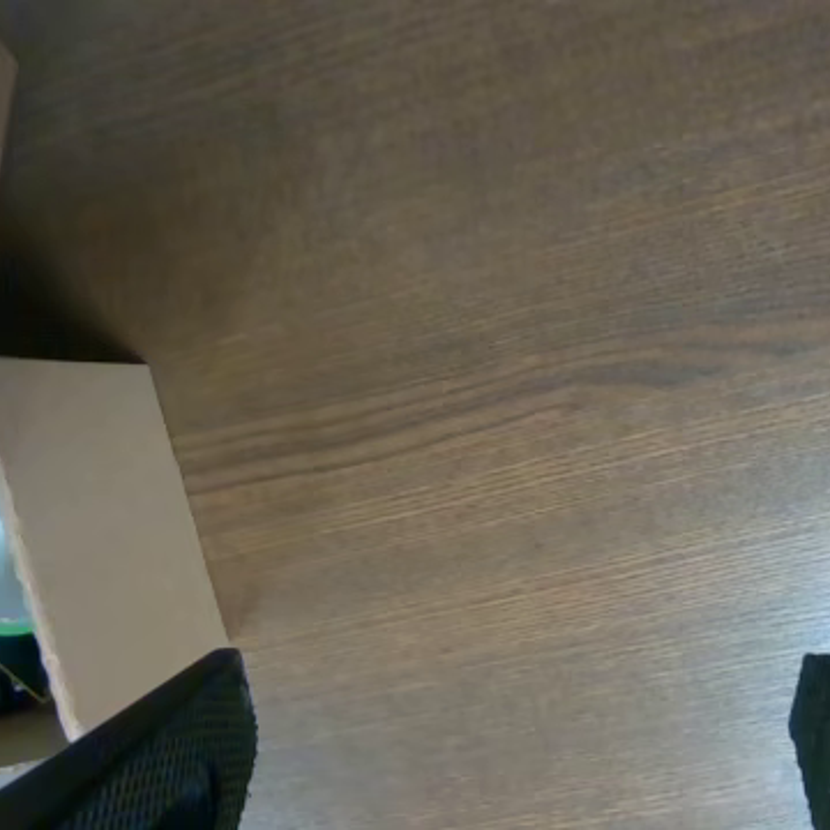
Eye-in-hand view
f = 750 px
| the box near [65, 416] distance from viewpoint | 28.4 centimetres |
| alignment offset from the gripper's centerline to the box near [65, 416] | Left by 17.8 centimetres; down by 4.8 centimetres |
